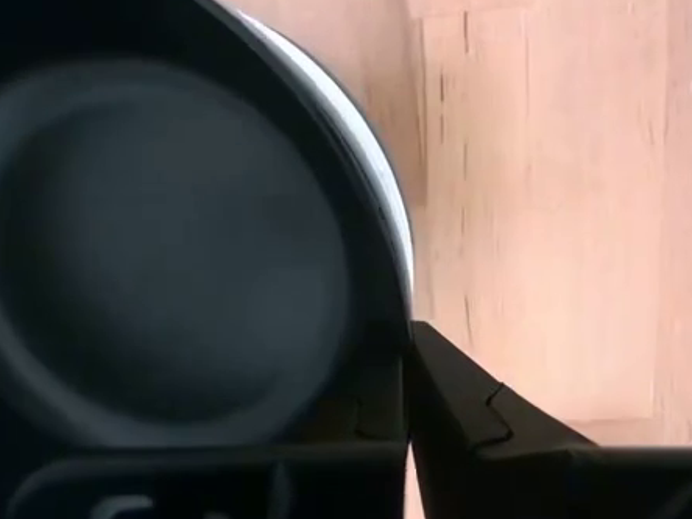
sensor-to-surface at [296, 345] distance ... 15 cm
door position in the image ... no door visible
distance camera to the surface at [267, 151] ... 14 cm
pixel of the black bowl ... [148, 251]
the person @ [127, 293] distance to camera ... not in frame
